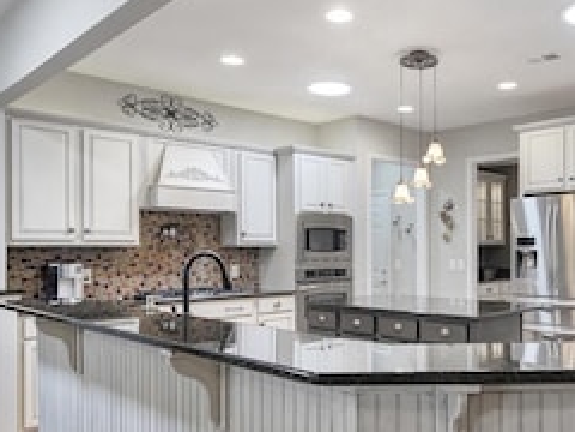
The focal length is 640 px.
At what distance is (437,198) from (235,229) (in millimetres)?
2216

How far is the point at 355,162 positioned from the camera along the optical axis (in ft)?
20.5

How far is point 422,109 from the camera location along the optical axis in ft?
19.0

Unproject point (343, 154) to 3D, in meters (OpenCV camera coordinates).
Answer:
(0.59, -0.57, 6.20)

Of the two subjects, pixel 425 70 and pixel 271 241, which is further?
pixel 271 241

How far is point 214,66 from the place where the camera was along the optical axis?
4.77 meters

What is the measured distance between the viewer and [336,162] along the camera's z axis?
6169mm

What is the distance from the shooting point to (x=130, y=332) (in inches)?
85.3

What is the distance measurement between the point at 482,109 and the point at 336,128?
1.48 m

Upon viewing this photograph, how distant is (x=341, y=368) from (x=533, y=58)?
3526mm

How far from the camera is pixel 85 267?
5.19 meters

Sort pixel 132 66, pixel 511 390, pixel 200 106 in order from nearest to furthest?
pixel 511 390 < pixel 132 66 < pixel 200 106

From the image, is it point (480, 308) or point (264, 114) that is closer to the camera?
point (480, 308)

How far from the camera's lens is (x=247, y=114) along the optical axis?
613 cm

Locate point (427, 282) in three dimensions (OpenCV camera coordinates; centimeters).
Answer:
(151, 70, 656)

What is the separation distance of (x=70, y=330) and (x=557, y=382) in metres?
2.24

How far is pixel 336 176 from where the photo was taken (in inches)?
242

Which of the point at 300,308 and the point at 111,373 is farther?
the point at 300,308

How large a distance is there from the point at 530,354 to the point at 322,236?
4.51 metres

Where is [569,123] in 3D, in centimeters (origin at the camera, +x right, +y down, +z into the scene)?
(236, -77, 505)

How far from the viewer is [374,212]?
21.1ft

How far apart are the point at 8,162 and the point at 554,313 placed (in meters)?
4.07

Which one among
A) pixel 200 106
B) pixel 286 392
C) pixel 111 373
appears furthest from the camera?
pixel 200 106
